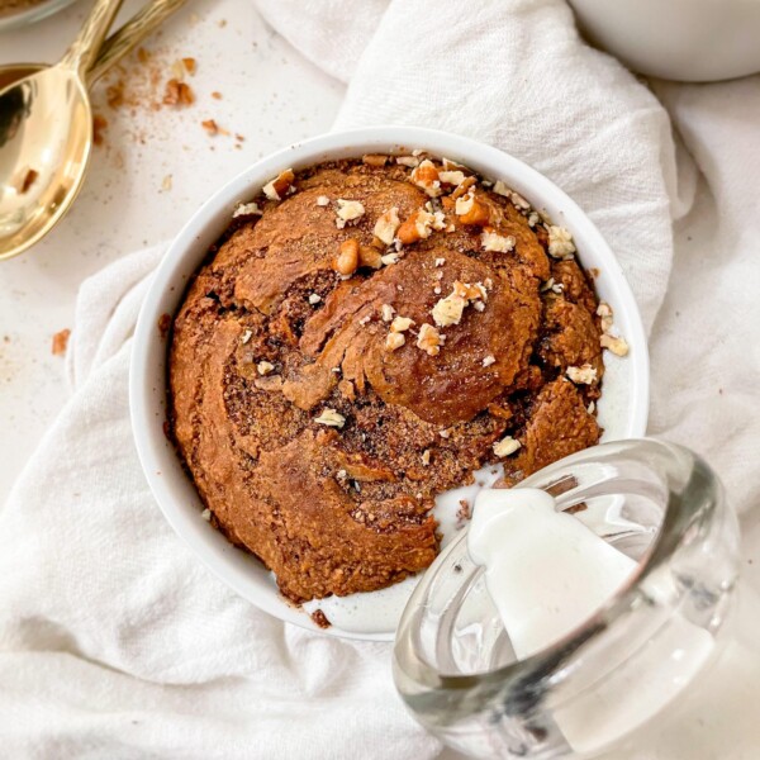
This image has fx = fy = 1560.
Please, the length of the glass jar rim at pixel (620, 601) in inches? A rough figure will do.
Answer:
The maximum extent of the glass jar rim at pixel (620, 601) is roughly 2 inches.
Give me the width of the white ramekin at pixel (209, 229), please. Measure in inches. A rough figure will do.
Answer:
The white ramekin at pixel (209, 229) measures 4 inches across.
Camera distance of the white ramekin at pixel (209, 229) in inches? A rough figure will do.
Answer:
The camera depth at the white ramekin at pixel (209, 229) is 13 inches.
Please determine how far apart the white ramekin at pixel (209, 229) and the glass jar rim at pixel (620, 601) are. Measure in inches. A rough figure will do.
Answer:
The segment joining the white ramekin at pixel (209, 229) and the glass jar rim at pixel (620, 601) has a length of 5 inches.
